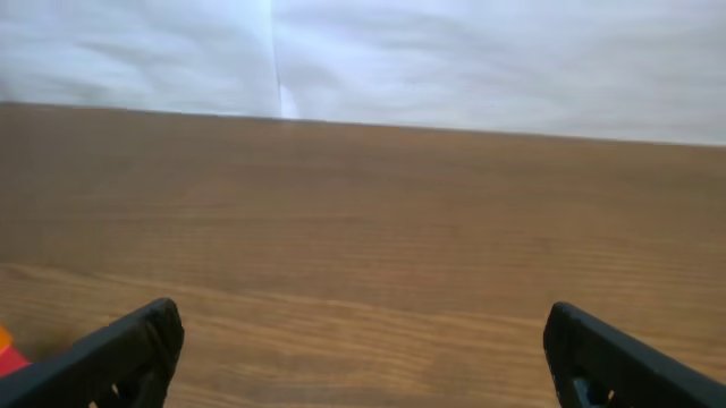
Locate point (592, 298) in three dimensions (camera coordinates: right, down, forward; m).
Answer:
(0.204, 0.080, 0.325)

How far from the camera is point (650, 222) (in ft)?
1.360

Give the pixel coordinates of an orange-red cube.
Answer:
[8, 351]

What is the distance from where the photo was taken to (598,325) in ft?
0.274

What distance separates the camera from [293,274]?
1.133ft

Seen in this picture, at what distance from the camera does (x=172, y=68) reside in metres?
0.632

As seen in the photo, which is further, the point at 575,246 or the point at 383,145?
the point at 383,145

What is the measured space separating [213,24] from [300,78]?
15.4 cm

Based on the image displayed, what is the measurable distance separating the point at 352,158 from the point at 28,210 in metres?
0.395

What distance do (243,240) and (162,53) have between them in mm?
430

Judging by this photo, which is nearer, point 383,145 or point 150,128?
point 383,145

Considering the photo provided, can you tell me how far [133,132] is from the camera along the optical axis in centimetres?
60.5

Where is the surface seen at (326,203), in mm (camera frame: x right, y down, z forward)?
(-42, -5, 442)

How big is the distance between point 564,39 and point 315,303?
50.3cm

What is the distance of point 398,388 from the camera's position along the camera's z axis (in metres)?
0.256

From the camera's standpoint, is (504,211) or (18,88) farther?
(18,88)

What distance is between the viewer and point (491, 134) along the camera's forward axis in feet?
1.985

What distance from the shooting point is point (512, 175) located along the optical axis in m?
0.499
